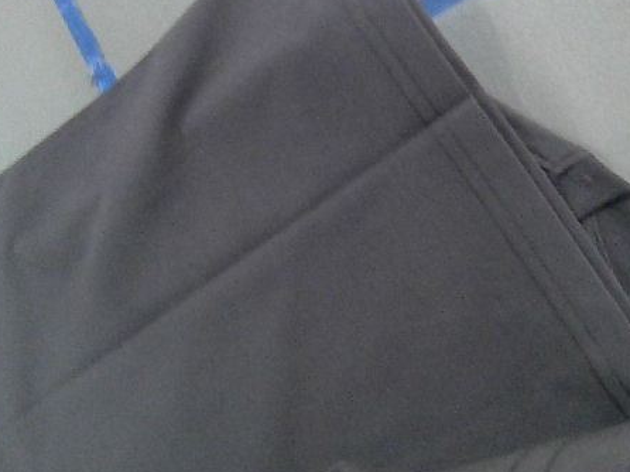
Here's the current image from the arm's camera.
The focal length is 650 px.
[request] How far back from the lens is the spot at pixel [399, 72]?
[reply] 25.6 cm
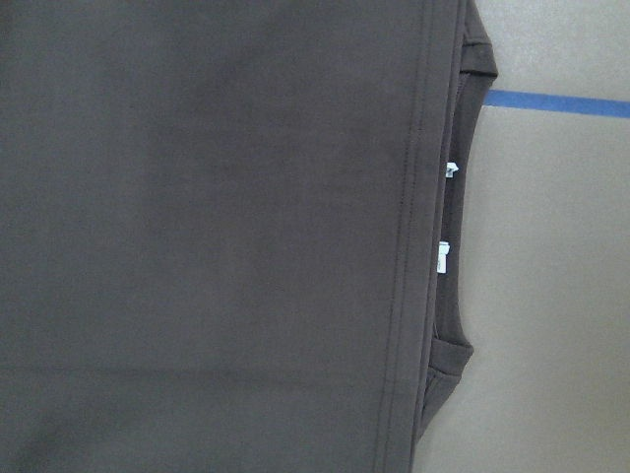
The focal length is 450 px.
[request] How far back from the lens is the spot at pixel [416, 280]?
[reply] 27.6 cm
